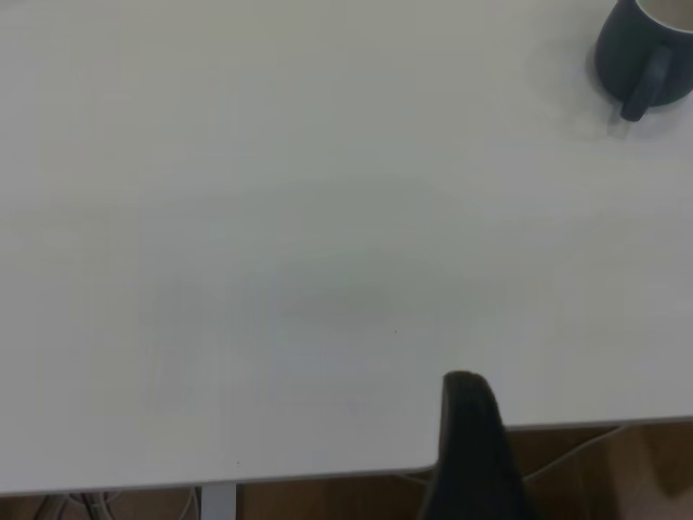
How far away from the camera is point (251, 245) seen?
51.9 centimetres

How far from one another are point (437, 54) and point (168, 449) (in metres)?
0.400

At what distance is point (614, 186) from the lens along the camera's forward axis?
540 mm

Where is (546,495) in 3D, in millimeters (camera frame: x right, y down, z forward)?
(366, 434, 1274)

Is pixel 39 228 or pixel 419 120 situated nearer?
pixel 39 228

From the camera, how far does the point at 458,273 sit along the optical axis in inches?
20.03

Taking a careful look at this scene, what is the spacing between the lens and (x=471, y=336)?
0.488m

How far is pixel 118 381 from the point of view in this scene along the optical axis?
47.5 centimetres

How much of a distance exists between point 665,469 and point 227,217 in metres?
1.127

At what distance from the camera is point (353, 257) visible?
515mm

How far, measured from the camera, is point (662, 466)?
1300 mm

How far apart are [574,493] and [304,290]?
99.1cm

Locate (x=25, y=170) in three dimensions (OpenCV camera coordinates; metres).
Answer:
(-0.268, -0.080, 0.548)

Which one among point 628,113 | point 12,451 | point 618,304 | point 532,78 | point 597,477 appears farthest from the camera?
point 597,477

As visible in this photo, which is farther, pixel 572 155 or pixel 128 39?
pixel 128 39

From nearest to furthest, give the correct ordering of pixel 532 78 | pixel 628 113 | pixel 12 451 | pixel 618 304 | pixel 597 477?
pixel 12 451 < pixel 618 304 < pixel 628 113 < pixel 532 78 < pixel 597 477

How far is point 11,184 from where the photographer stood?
54.2 centimetres

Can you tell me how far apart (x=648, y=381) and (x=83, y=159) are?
0.470 meters

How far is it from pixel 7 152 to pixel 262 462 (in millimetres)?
337

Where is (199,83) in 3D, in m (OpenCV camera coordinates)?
(-0.135, -0.161, 0.585)

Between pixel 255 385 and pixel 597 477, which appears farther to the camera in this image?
pixel 597 477

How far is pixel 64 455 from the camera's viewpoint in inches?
17.87

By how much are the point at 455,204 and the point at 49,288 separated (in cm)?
32.0
